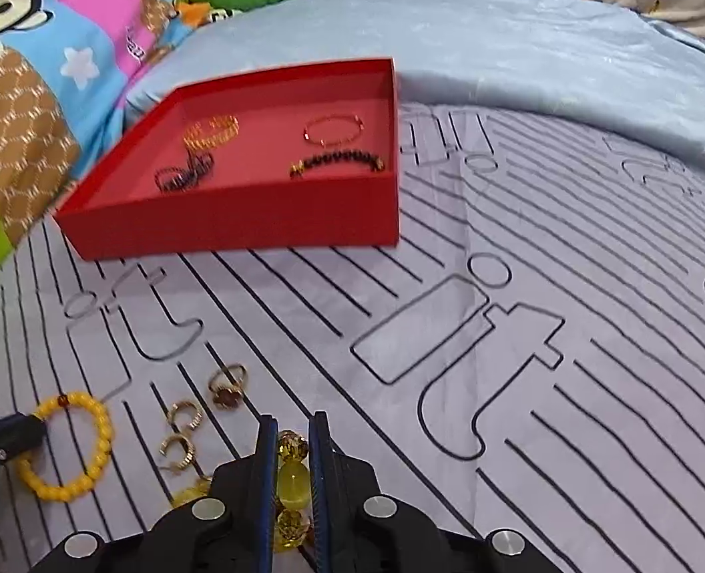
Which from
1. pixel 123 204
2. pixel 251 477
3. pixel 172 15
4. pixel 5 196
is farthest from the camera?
pixel 172 15

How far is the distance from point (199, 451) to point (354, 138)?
27.8 centimetres

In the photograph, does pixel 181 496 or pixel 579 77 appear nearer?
pixel 181 496

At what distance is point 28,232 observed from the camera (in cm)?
33.4

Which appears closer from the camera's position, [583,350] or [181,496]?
[181,496]

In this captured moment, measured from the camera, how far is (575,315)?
7.83 inches

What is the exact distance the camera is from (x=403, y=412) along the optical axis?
173mm

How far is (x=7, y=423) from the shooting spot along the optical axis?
14.5 cm

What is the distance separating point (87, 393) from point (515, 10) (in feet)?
2.98

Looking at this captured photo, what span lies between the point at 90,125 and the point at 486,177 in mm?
451

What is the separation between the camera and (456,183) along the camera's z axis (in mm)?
286

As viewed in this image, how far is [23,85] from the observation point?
314mm

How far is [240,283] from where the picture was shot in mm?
236

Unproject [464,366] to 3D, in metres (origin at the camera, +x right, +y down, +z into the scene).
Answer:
(0.053, 0.036, 0.186)

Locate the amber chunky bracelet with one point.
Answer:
[290,474]

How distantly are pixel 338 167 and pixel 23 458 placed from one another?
29.3 centimetres

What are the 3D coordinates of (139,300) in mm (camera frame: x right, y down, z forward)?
(-133, 7, 237)

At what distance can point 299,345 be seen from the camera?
0.20m
